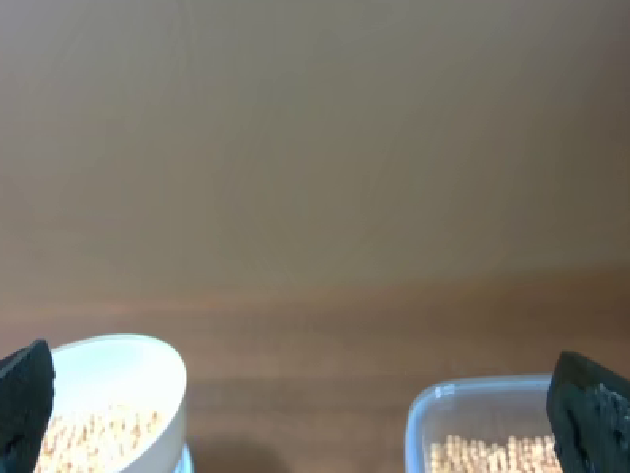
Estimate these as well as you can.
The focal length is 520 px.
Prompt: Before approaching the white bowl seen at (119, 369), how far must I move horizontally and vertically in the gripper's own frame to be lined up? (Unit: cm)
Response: 15.4 centimeters left; 24.5 centimeters down

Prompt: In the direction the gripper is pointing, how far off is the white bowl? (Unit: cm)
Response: 25.3 centimeters

